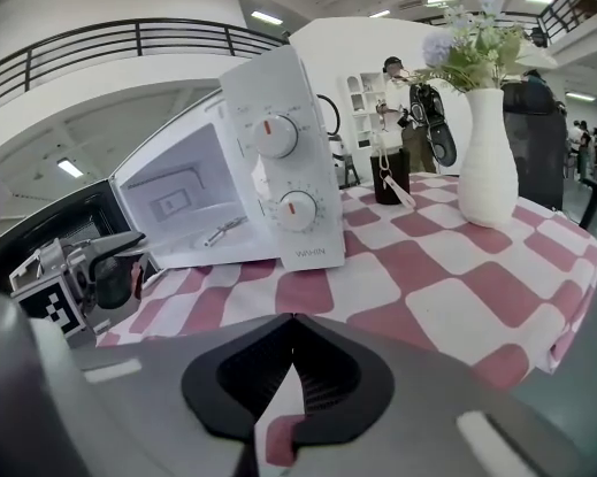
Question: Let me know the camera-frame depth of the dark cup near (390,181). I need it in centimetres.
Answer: 31.9 cm

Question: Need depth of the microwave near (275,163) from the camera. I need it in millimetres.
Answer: 160 mm

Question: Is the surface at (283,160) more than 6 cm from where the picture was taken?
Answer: yep

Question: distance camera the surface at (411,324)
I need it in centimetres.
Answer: 13.3 cm

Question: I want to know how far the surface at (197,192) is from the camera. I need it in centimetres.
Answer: 49.1 cm

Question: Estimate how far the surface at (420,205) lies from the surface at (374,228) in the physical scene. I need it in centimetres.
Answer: 12.8 cm

